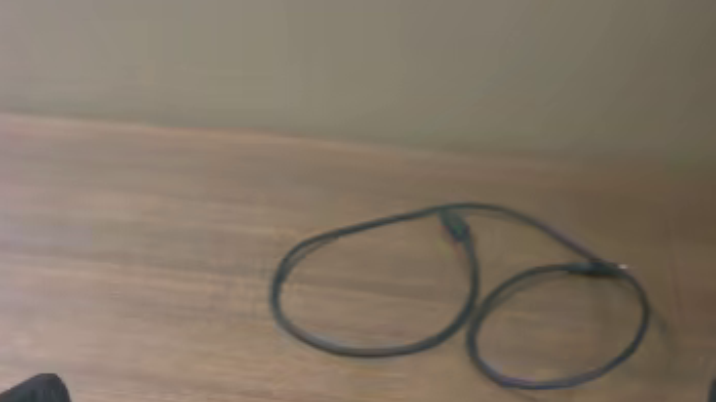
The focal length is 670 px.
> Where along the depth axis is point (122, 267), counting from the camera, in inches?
17.9
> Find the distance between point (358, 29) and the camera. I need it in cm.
60.6
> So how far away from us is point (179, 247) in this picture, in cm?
47.7
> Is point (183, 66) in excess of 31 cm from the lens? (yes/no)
Yes
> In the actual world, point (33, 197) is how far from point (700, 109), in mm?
577
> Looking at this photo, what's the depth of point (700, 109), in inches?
23.3
